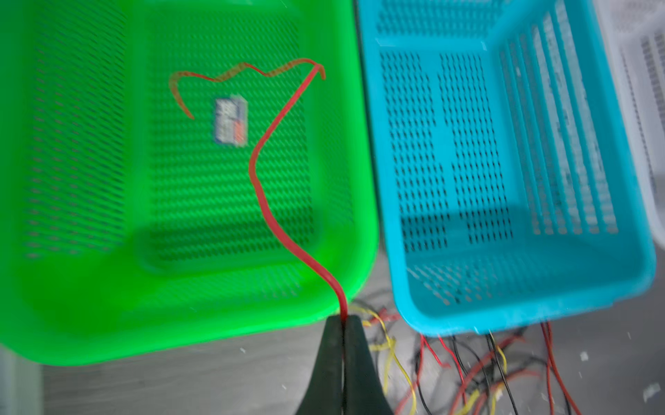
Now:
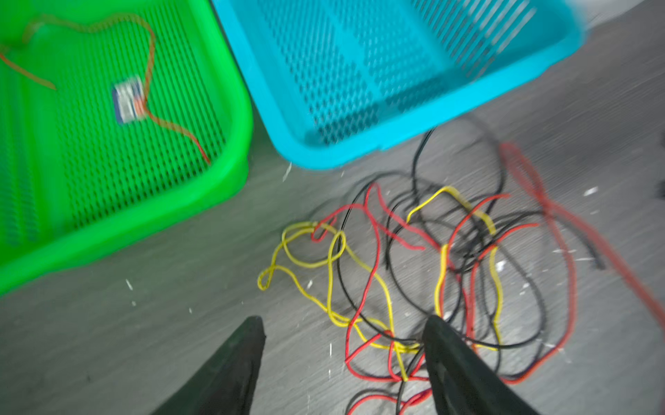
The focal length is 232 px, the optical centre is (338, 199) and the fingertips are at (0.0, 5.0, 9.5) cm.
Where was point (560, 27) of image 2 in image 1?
[636, 259]
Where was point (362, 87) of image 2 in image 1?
[443, 191]
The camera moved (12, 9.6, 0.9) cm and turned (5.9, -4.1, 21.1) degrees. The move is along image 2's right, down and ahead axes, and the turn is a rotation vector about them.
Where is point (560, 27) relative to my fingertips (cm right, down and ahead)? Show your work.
Same point in image 1: (636, 259)
Lens distortion: small, but non-square pixels can throw off triangulation
Estimated depth ≈ 18.5 cm
Right of the camera ≈ 17.7 cm
Down from the camera ≈ -12.9 cm
From the fingertips = (right, down, depth) − fingertips = (17.7, -12.9, 18.5) − (0.0, 5.0, 9.5) = (17.7, -17.9, 9.0) cm
If I closed now, would that point be between the fingertips? no
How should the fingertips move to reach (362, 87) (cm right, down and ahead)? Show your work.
Same point in image 1: (443, 191)
Lens distortion: small
With the camera's turn undone = (443, 191) rotated by (-5.9, 4.1, -21.1) degrees = (457, 173)
Disparity in x = 457 − 362 = 95 px
Pixels from centre = 457 − 338 = 119 px
Depth = (focal length × move right − pixels from centre × move ahead) ÷ disparity = (232 × 12 − 119 × 0.9) ÷ 95 = (2784 − 107.1) ÷ 95 = 2676.9 ÷ 95 = 28.2 cm
Right of the camera ≈ 2.8 cm
Down from the camera ≈ -12.8 cm
From the fingertips = (right, down, depth) − fingertips = (2.8, -12.8, 28.2) − (0.0, 5.0, 9.5) = (2.8, -17.8, 18.7) cm
If I closed now, would that point be between the fingertips? no
